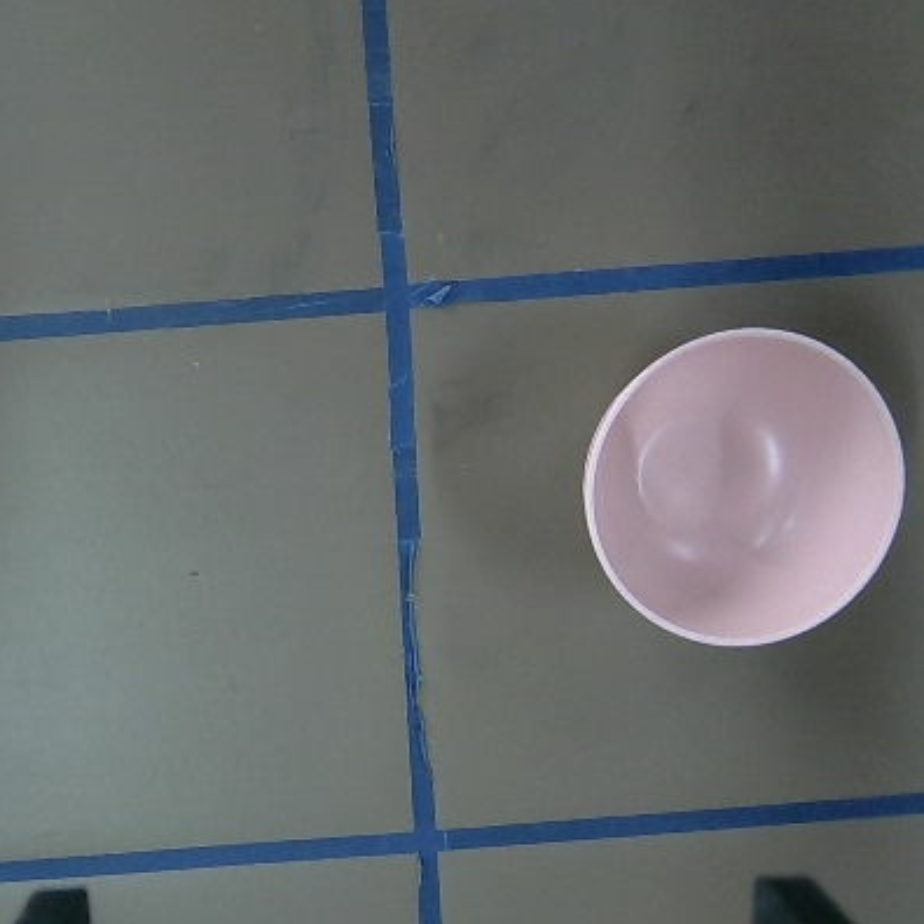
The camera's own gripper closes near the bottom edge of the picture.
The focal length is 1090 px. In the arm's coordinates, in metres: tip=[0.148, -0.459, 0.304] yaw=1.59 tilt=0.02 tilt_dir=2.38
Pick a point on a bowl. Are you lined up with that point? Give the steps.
Bowl: pixel (742, 466)
Spot straight below the gripper: (358, 590)
Offset right in the picture ≈ 0.161 m
Offset up in the picture ≈ 0.050 m
Picture right, in the arm's axes = (cos(yaw), sin(yaw)) = (cos(1.59), sin(1.59)) = (-0.019, 1.000)
Picture up, in the arm's axes = (-sin(yaw), cos(yaw)) = (-1.000, -0.019)
Move = offset right · picture right + offset up · picture up = 0.161 · (-0.019, 1.000) + 0.050 · (-1.000, -0.019) = (-0.053, 0.160) m
Target = tip + move = (0.148, -0.459) + (-0.053, 0.160) = (0.095, -0.299) m
Length of the move = √((-0.053)² + 0.160²) = 0.169 m
Lined up (within 0.02 m)? 0.169 ≥ 0.02, so no
